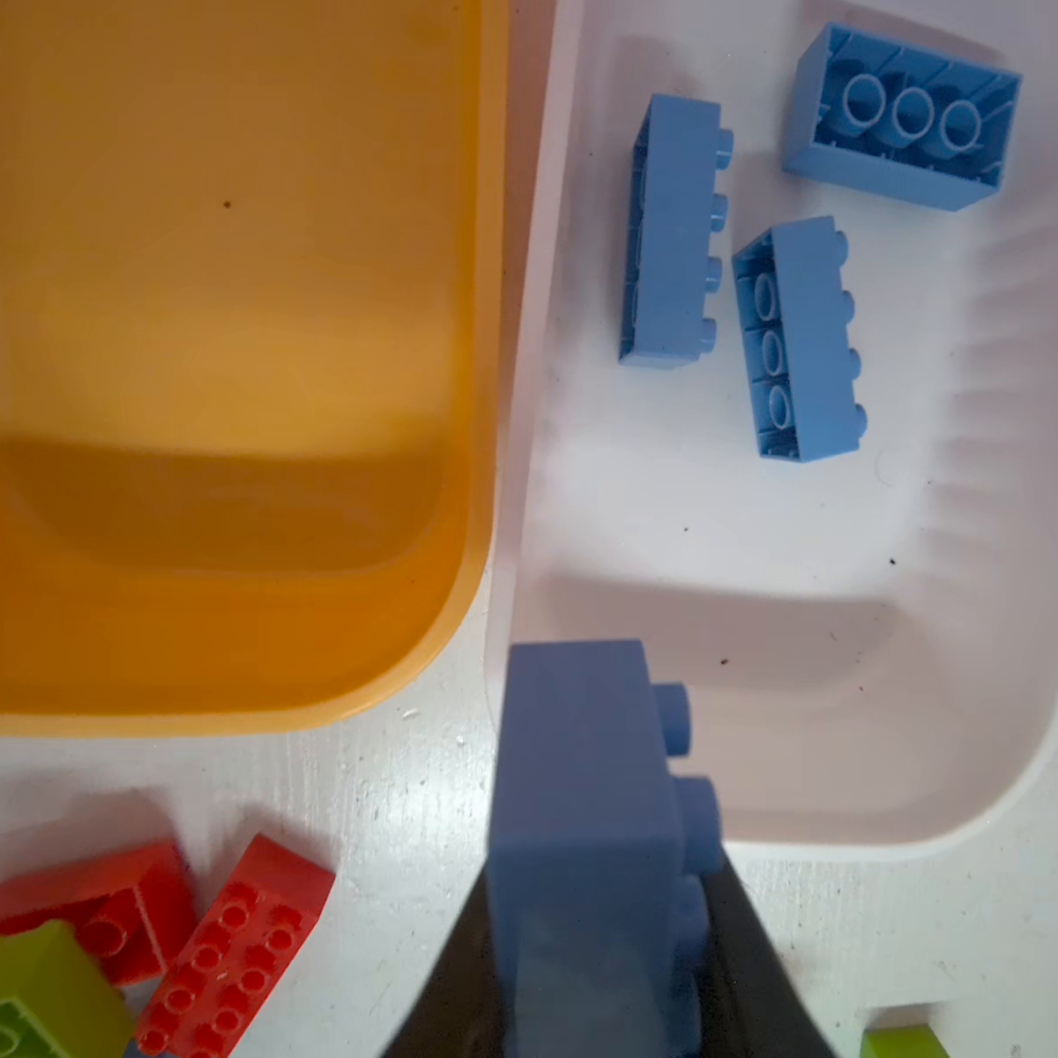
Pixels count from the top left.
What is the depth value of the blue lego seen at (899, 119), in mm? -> 183 mm
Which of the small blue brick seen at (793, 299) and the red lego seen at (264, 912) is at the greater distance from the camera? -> the red lego
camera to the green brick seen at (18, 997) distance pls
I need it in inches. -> 6.2 in
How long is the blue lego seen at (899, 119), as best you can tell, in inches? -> 2.7 in
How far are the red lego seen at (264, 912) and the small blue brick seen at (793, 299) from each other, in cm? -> 24.5 cm
